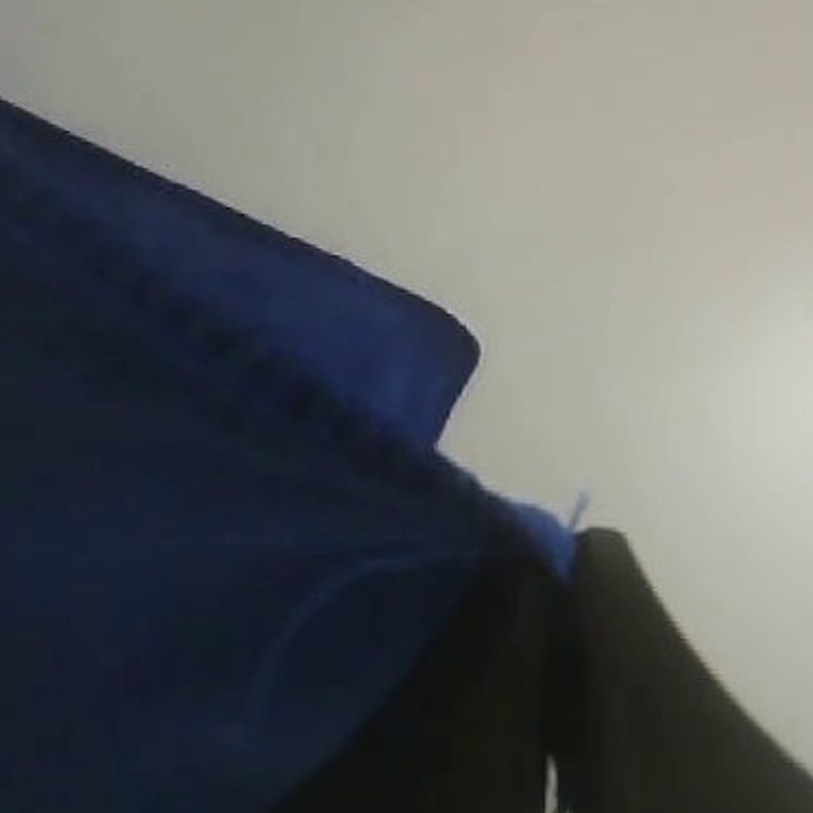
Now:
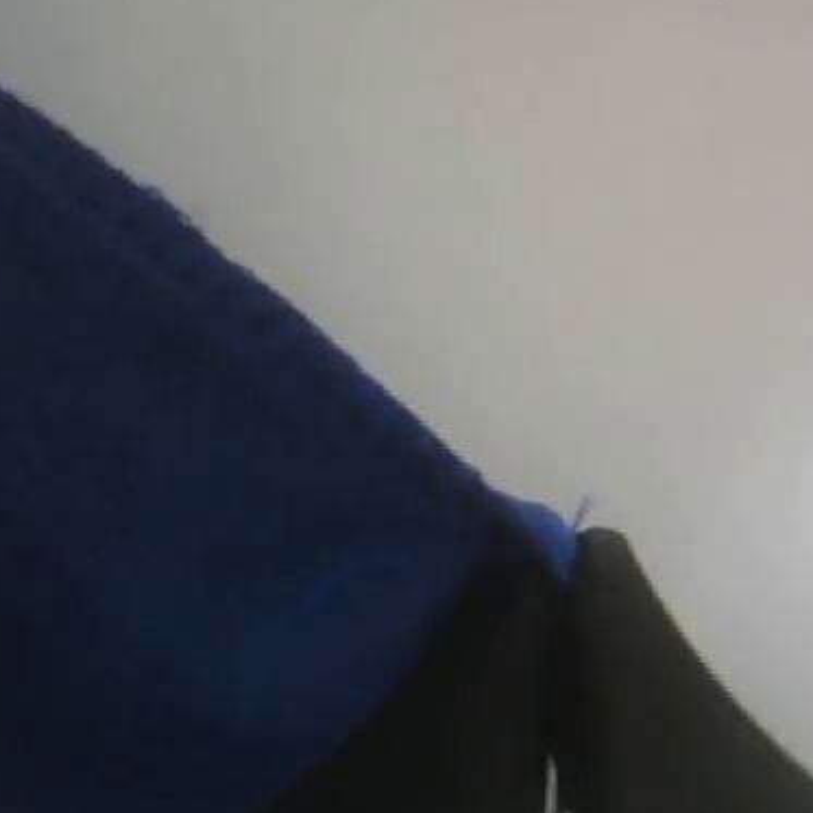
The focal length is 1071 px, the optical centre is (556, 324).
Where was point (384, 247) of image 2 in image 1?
[368, 133]
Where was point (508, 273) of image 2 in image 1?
[448, 150]
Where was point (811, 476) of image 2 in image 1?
[639, 277]
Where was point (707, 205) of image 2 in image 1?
[578, 106]
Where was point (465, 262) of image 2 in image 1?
[420, 143]
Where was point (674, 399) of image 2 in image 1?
[553, 230]
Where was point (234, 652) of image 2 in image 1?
[292, 366]
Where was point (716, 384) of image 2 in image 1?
[580, 221]
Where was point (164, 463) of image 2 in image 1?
[247, 259]
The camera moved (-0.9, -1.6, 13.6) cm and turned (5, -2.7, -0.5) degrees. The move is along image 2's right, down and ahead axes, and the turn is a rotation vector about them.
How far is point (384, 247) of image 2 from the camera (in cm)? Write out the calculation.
Match in image 1: (368, 133)
Lens distortion: small
Corrected for the turn = (368, 133) rotated by (-5, 2.7, 0.5) degrees = (423, 228)
Disparity in x = 423 − 384 = 39 px
Pixels from centre = 423 − 556 = -133 px
Depth = (focal length × move right − pixels from centre × move ahead) / disparity = (1071 × (-0.9) − (-133) × 13.6) / 39 = (-963.9 − (-1808.8)) / 39 = 844.9 / 39 = 21.7 cm
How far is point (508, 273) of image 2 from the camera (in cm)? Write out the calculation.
Match in image 1: (448, 150)
Lens distortion: small
Corrected for the turn = (448, 150) rotated by (-5, 2.7, 0.5) degrees = (501, 245)
Disparity in y = 245 − 273 = -28 px
Pixels from centre = 245 − 324 = -79 px
Depth = (focal length × move down − pixels from centre × move ahead) / disparity = (1071 × (-1.6) − (-79) × 13.6) / (-28) = (-1713.6 − (-1074.4)) / (-28) = -639.2 / (-28) = 22.8 cm
